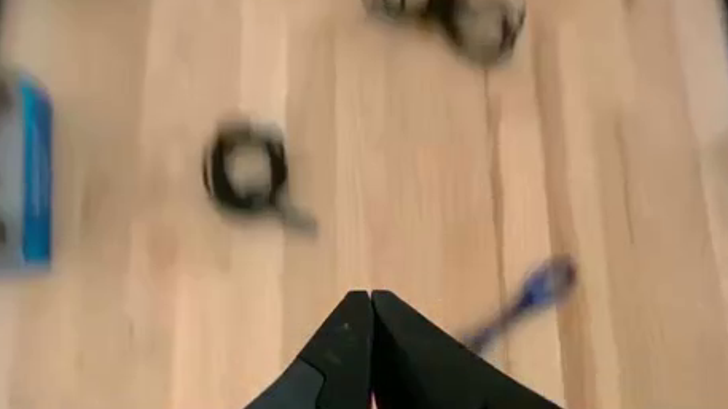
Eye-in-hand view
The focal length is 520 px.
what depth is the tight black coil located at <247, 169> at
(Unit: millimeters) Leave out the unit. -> 469
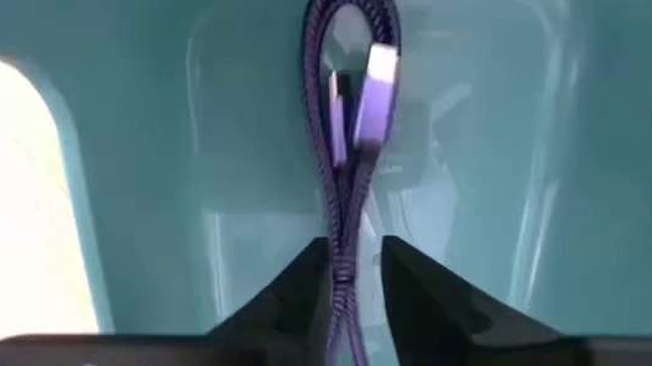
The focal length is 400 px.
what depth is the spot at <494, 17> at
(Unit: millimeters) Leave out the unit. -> 114
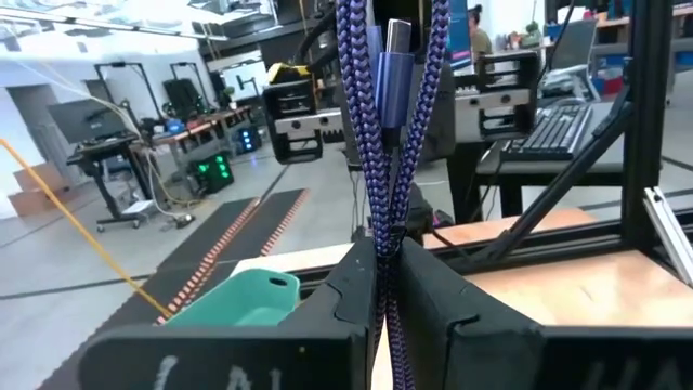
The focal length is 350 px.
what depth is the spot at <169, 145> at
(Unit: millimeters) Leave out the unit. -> 4240
